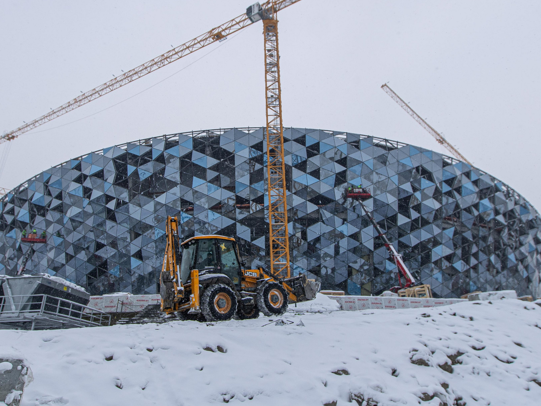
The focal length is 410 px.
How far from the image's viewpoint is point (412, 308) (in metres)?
17.1

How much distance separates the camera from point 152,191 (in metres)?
34.6

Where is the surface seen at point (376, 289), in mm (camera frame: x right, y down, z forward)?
(8395, 6884, 33635)

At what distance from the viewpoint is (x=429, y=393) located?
739cm

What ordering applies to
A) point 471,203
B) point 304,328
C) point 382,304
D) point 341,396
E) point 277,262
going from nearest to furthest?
point 341,396, point 304,328, point 382,304, point 277,262, point 471,203

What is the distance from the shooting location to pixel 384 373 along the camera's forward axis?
7.77 metres

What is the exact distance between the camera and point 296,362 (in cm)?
779

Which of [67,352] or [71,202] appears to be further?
[71,202]

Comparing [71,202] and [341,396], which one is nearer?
[341,396]

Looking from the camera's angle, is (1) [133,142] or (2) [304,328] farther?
(1) [133,142]

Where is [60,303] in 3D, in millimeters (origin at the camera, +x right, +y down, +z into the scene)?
(-9171, 4370, 17839)

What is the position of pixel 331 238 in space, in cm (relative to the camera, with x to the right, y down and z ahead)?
(492, 283, 3401)

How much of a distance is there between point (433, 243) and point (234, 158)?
1821 cm

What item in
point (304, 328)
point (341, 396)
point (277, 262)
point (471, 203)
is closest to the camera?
point (341, 396)

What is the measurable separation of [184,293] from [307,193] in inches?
914

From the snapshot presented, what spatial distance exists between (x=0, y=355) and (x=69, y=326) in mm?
10505

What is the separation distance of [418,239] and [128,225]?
24287mm

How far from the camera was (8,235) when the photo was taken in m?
39.2

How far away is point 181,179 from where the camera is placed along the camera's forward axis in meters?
34.5

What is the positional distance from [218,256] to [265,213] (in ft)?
69.5

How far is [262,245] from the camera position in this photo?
33.4 metres

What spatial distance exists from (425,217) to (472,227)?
5619mm

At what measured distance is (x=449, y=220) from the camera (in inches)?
1448
